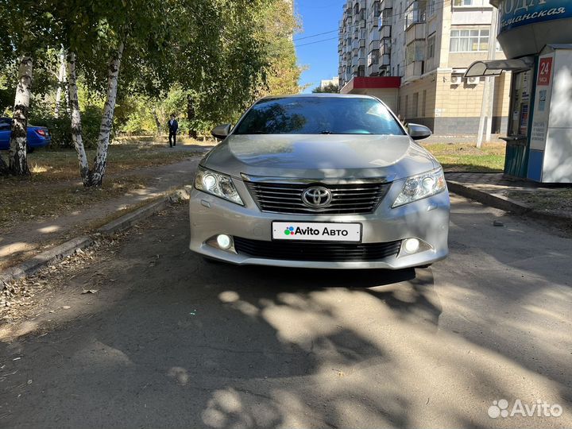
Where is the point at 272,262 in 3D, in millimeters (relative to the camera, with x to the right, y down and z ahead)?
(-96, 352, 3354)

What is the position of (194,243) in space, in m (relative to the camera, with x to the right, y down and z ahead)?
(-0.73, 0.23, 3.62)

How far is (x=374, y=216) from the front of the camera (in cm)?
325

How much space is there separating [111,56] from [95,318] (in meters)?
5.93

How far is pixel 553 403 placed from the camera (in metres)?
2.29

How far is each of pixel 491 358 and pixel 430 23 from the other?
34731mm

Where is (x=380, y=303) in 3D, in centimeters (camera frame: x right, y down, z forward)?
(72, 68, 349)

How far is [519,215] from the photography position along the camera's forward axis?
677 cm

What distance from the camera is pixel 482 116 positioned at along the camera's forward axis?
1953 centimetres

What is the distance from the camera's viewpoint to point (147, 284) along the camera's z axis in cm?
396

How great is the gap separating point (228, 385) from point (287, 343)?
1.83 feet

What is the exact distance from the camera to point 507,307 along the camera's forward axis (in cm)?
345

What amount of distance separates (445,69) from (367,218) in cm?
3085

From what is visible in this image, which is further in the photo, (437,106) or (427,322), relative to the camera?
(437,106)

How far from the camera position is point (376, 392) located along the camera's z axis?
2.39 metres

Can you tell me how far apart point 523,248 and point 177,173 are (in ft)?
29.4

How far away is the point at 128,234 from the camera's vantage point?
574 cm

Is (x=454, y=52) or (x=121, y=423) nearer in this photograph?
(x=121, y=423)

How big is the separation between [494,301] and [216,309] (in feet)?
7.01

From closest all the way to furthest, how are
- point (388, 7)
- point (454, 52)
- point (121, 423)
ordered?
point (121, 423)
point (454, 52)
point (388, 7)

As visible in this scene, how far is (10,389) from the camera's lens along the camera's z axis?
2.43 m

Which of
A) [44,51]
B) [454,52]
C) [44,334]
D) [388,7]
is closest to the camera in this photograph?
[44,334]

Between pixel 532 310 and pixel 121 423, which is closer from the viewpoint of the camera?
pixel 121 423
